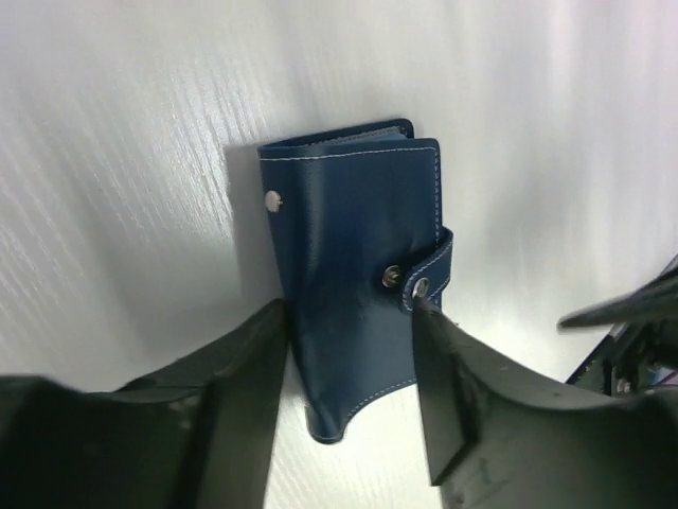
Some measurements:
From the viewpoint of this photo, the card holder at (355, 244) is 6 inches away.
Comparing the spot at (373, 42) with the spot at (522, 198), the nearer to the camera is the spot at (373, 42).
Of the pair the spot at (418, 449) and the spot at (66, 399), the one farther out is the spot at (418, 449).
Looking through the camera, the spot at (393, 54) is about 6 inches away.
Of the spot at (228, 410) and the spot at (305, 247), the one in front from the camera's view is the spot at (228, 410).
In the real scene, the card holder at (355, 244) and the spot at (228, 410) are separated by 3 inches, point to point.
